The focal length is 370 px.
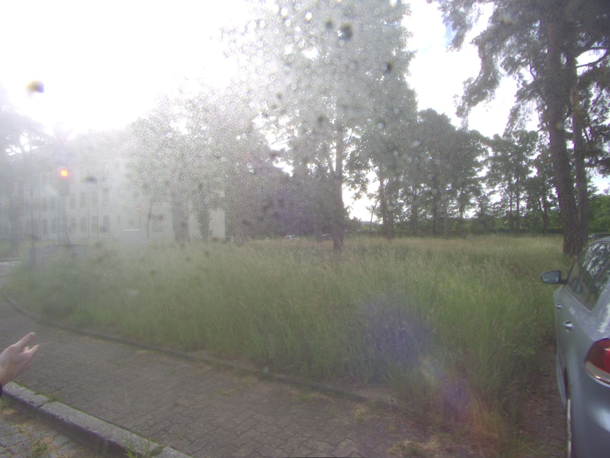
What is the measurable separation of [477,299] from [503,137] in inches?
138

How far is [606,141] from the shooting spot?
9.51 m

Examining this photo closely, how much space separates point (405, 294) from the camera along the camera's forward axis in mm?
4343

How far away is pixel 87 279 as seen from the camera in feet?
23.9

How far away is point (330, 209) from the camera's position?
22.6 m

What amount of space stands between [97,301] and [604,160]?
10.9 metres

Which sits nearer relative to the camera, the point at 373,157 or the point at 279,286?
the point at 279,286

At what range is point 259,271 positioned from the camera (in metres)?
4.79

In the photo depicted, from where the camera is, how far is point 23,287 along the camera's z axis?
8543 millimetres

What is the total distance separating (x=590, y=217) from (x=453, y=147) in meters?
15.5

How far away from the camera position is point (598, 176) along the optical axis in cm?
937

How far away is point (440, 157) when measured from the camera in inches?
1904

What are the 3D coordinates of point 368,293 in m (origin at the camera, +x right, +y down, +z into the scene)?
(0.73, 0.71, 4.26)

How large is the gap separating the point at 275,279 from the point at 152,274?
298 cm

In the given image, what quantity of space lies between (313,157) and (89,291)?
14.6 meters

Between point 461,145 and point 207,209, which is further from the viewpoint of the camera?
point 207,209

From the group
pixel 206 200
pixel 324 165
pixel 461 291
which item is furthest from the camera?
pixel 206 200

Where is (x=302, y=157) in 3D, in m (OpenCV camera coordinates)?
(-0.11, -3.63, 19.98)

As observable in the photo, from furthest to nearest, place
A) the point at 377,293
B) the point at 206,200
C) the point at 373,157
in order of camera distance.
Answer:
1. the point at 206,200
2. the point at 373,157
3. the point at 377,293

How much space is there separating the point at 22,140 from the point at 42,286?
26.1m

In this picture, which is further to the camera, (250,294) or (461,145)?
(461,145)

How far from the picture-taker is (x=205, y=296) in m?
5.29

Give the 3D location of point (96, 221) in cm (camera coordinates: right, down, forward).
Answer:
(-2970, -96, 5482)
